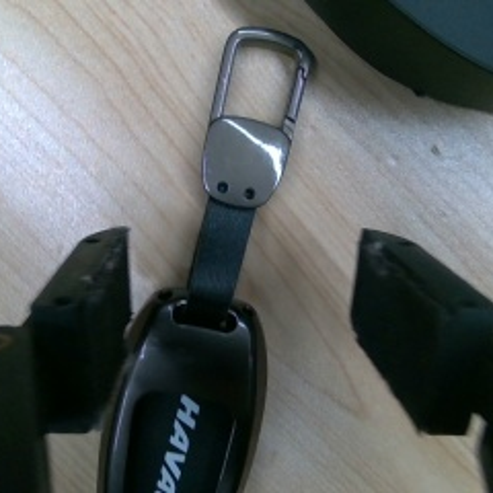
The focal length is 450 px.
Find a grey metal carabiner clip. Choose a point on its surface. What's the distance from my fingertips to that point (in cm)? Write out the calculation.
Where the fingertips would meet: at (241, 280), depth: about 11.2 cm
Grey metal carabiner clip: at (247, 144), depth: about 10.7 cm
Ahead = object depth - fingertip depth = 10.7 - 11.2 = -0.5 cm
Right of the fingertips: about 0.1 cm
Down from the fingertips: about -3.3 cm
Total distance = sqrt(ahead^2 + right^2 + down^2) = sqrt((-0.5)^2 + 0.1^2 + (-3.3)^2) = 3.3 cm
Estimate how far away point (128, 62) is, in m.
0.112
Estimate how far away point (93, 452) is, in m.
0.136
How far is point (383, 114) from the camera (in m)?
0.113
